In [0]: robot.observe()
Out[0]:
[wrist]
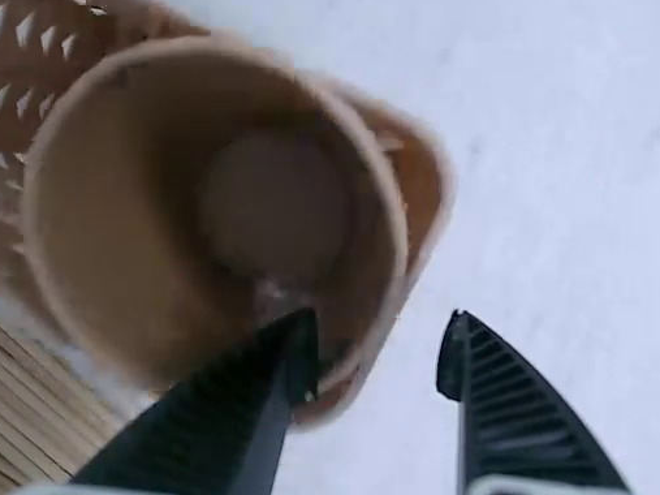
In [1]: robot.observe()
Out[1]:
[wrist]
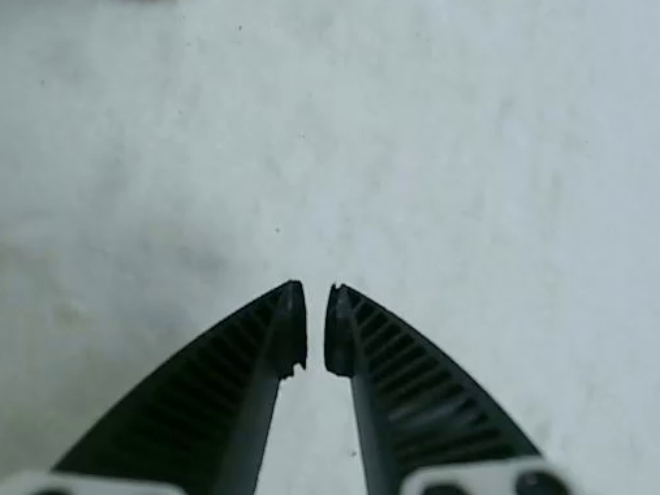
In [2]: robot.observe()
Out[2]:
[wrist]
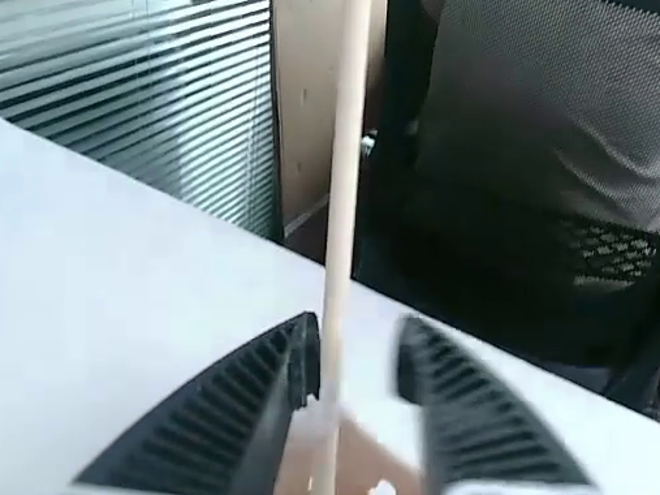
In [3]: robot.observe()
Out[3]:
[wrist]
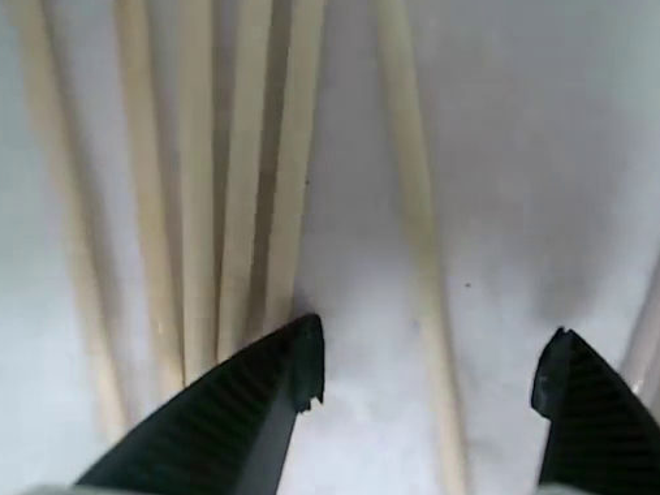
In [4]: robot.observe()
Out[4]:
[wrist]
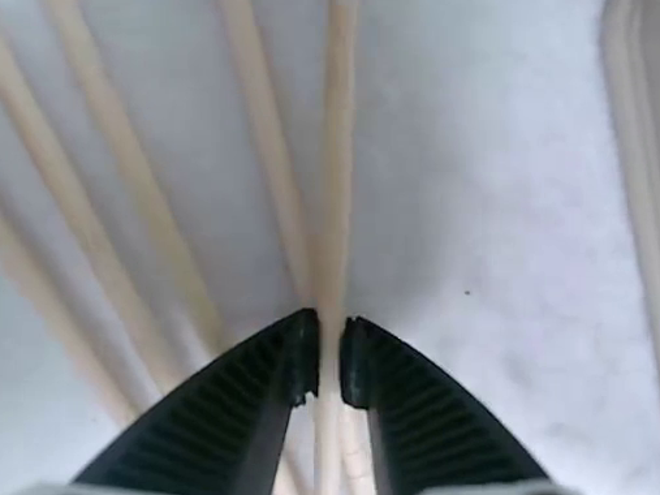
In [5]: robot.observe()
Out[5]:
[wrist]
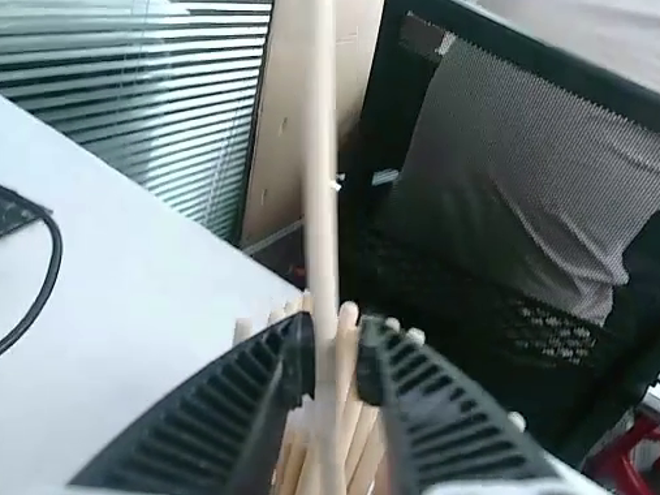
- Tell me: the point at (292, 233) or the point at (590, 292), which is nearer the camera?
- the point at (590, 292)
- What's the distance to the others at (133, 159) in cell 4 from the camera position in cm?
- roughly 12.2 centimeters
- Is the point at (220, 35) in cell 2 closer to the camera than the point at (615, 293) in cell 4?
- no
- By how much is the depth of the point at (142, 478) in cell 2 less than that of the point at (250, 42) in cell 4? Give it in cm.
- 3.5 centimeters
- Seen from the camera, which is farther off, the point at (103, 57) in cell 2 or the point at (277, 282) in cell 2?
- the point at (103, 57) in cell 2
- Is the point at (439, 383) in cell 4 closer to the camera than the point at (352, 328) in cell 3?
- yes
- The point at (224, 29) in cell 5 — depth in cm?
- roughly 107.7 centimeters
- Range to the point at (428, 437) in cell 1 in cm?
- roughly 9.2 centimeters
